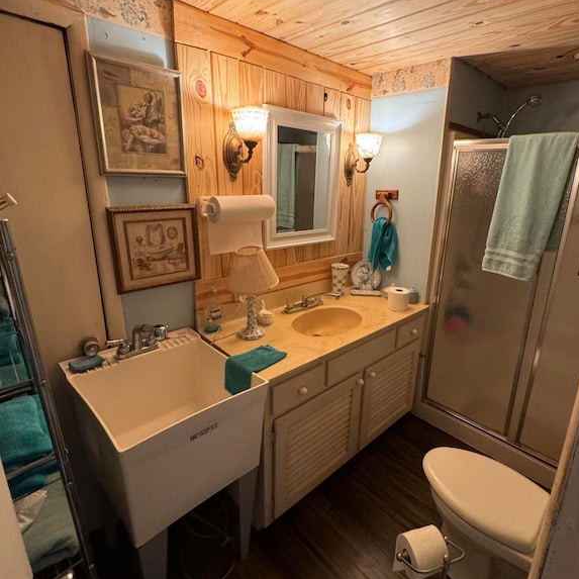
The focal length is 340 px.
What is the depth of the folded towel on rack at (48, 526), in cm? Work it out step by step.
Edge pixels: (48, 484), (68, 559)
Actual span ≈ 18.4 cm
Span in pixels = √((68 − 48)² + (559 − 484)²) = 78 px
Depth = focal length × actual span ÷ span in pixels = 340 × 18.4 ÷ 78 = 80.2 cm
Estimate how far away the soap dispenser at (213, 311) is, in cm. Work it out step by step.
Edge pixels: (214, 287), (210, 334)
Actual span ≈ 22.4 cm
Span in pixels = √((214 − 210)² + (334 − 287)²) = 47 px
Depth = focal length × actual span ÷ span in pixels = 340 × 22.4 ÷ 47 = 162.0 cm
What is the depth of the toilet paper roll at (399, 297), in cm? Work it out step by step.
Edge pixels: (397, 286), (397, 312)
Actual span ≈ 14.7 cm
Span in pixels = 312 − 286 = 26 px
Depth = focal length × actual span ÷ span in pixels = 340 × 14.7 ÷ 26 = 192.2 cm
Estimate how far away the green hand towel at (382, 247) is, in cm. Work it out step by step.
Edge pixels: (383, 216), (375, 270)
Actual span ≈ 35.1 cm
Span in pixels = √((383 − 375)² + (270 − 216)²) = 55 px
Depth = focal length × actual span ÷ span in pixels = 340 × 35.1 ÷ 55 = 217.0 cm
